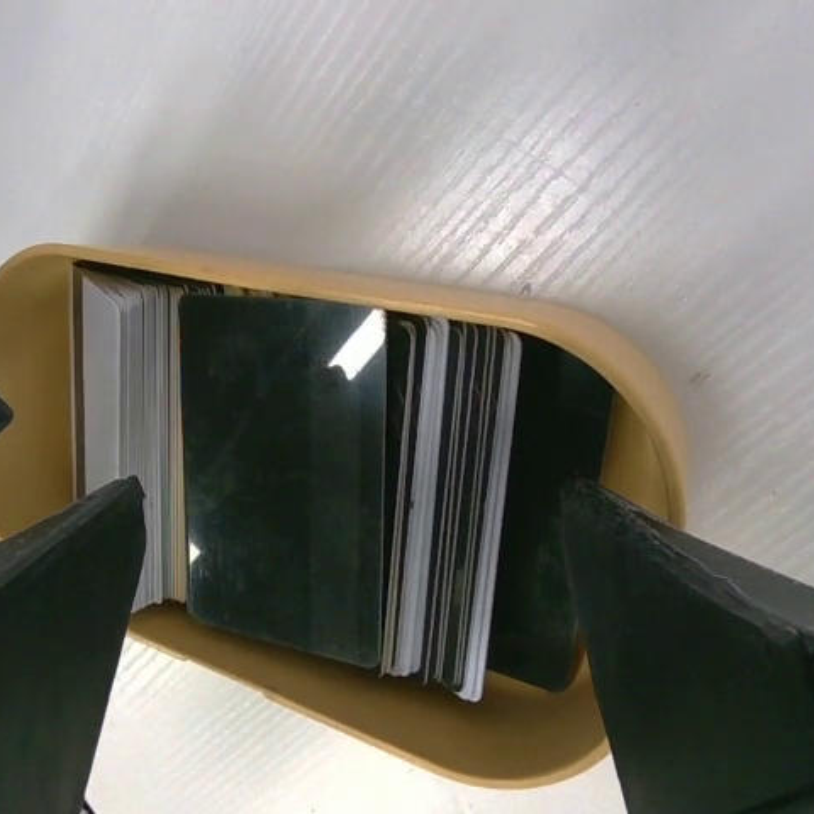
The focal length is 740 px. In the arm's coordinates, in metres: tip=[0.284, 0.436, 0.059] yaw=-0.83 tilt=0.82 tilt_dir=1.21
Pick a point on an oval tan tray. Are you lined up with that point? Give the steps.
Oval tan tray: at (512, 741)
Going straight down, the gripper lands at: (370, 480)
Error right in the picture ~ 0.031 m
Error up in the picture ~ -0.059 m
Picture right, in the arm's axes = (cos(yaw), sin(yaw)) = (cos(-0.83), sin(-0.83)) = (0.675, -0.738)
Picture up, in the arm's axes = (-sin(yaw), cos(yaw)) = (0.738, 0.675)
Move = error right * picture right + error up * picture up = 0.031 * (0.675, -0.738) + (-0.059) * (0.738, 0.675) = (-0.023, -0.063) m
Goal = tip + move = (0.284, 0.436) + (-0.023, -0.063) = (0.261, 0.373) m
Distance to move = sqrt((-0.023)**2 + (-0.063)**2) = 0.067 m
Lined up (within 0.02 m)? 0.067 >= 0.02, so no
